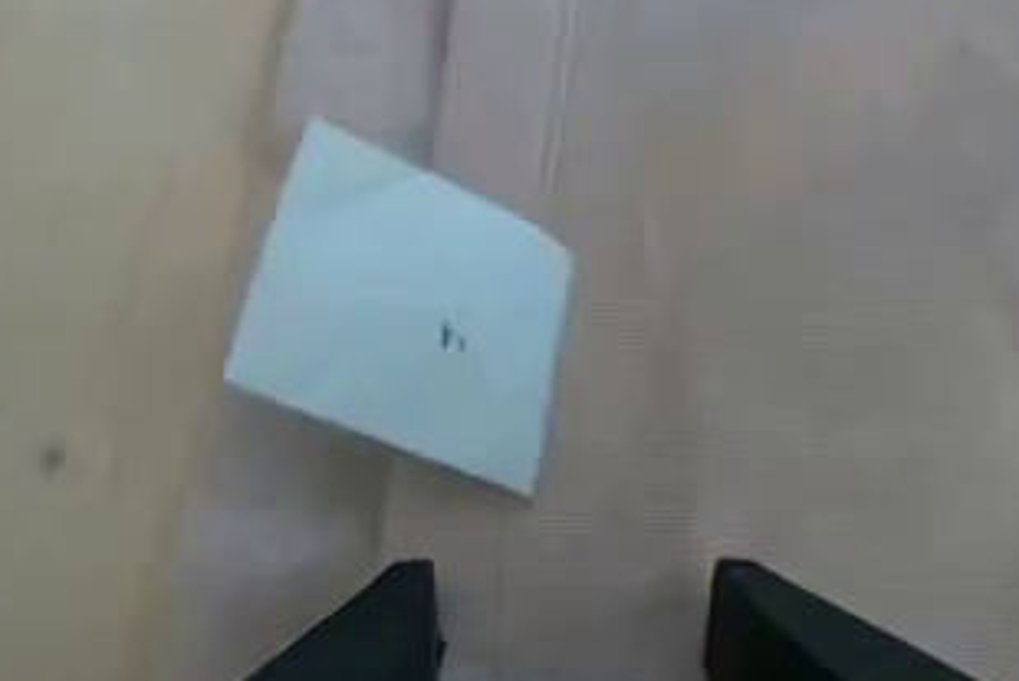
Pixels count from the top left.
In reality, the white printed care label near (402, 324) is 3 cm wide.
